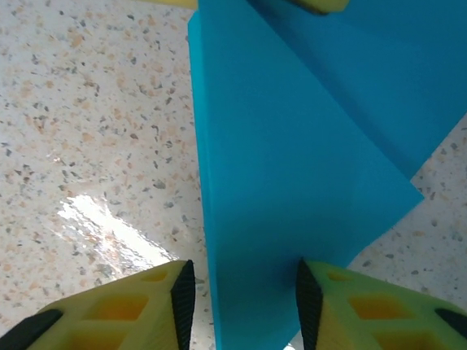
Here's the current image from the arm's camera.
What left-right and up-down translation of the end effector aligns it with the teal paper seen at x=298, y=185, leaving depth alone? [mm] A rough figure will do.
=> Right 17 millimeters, up 19 millimeters.
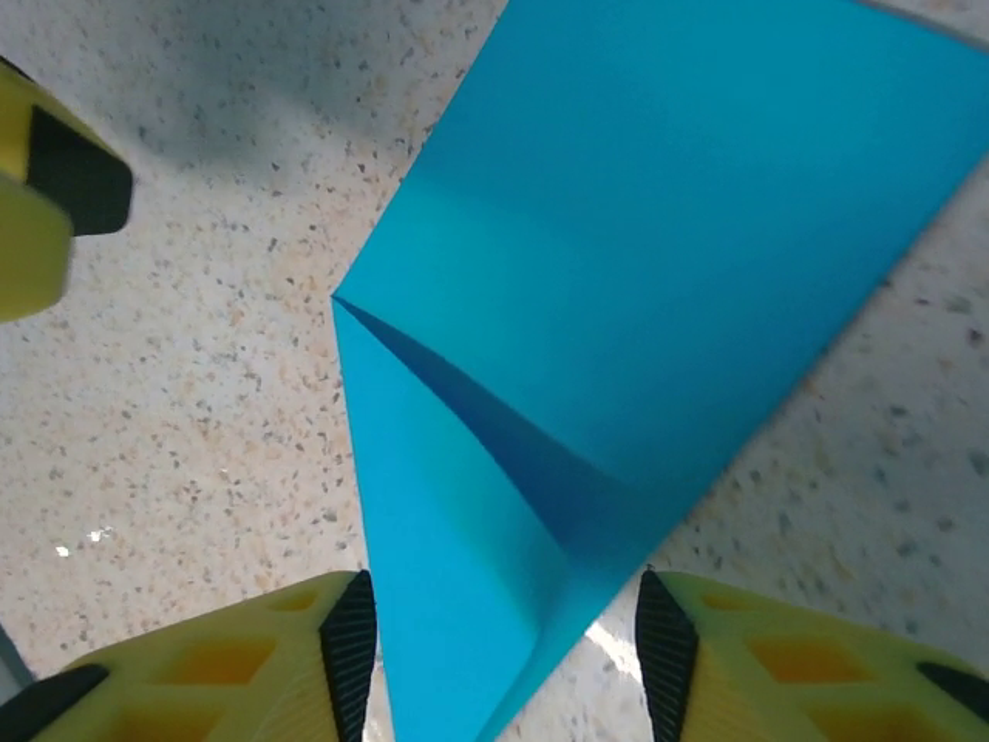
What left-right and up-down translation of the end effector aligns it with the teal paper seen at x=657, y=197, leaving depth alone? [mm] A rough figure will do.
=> Right 31 millimeters, up 51 millimeters.
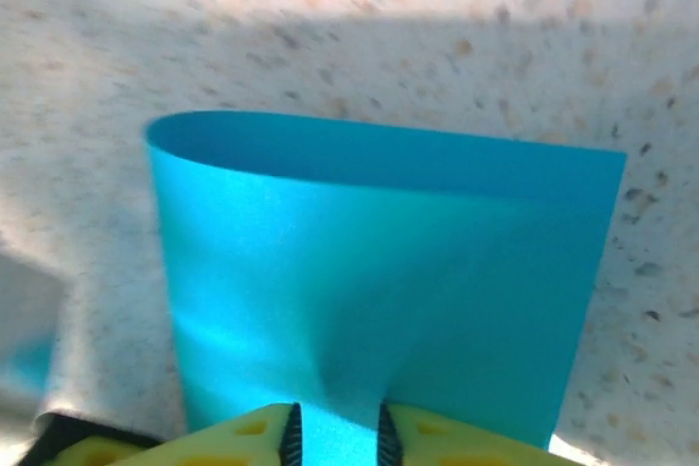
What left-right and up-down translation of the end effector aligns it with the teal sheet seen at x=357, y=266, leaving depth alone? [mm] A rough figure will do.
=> Right 3 millimeters, up 29 millimeters.
